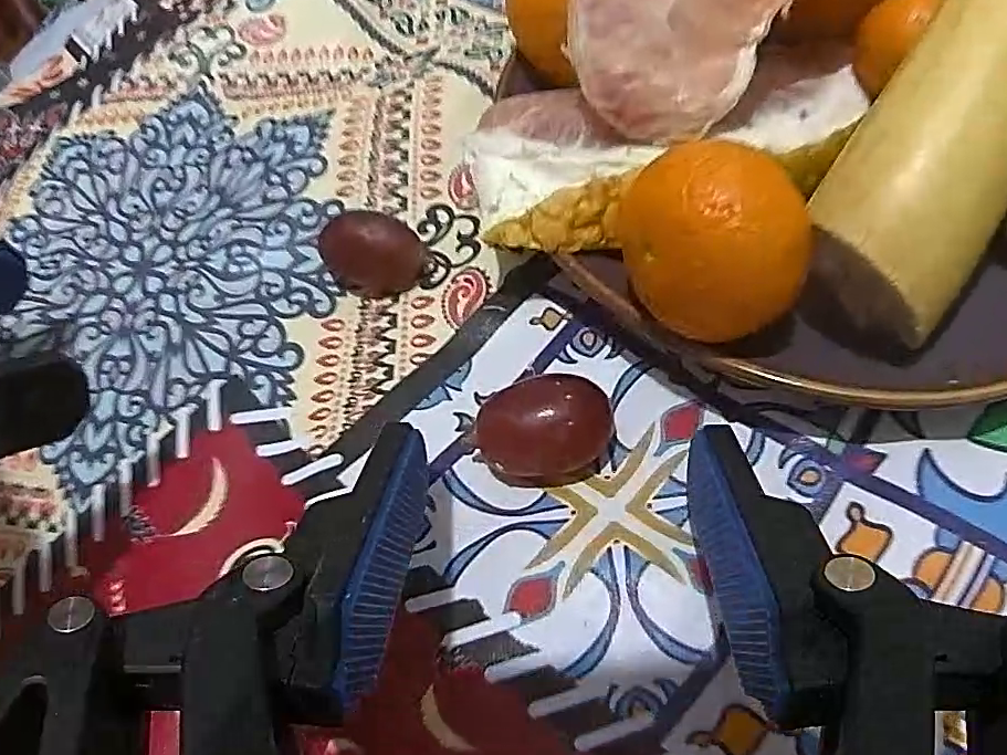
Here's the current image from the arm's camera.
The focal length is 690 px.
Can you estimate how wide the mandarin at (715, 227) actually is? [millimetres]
34 mm.
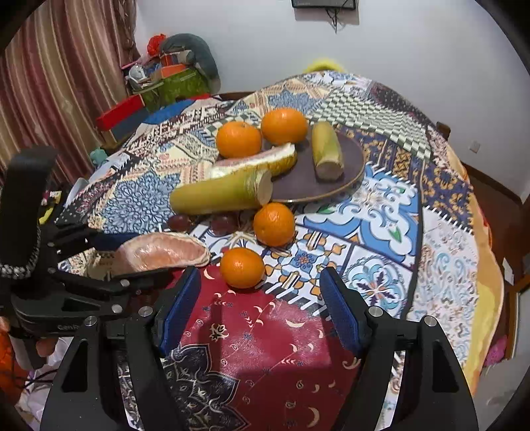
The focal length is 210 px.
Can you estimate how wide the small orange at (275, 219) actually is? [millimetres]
35 mm.
